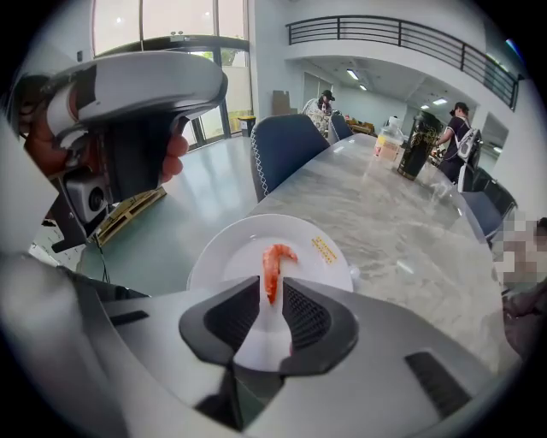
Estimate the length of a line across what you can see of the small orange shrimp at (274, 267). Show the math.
Real size ≈ 4.9 cm
Edges: (264, 286), (287, 246)
Size in pixels = √((287 − 264)² + (286 − 246)²) = 46 px
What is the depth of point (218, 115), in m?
2.678
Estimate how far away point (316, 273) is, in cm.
12.0
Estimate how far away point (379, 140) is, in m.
0.268
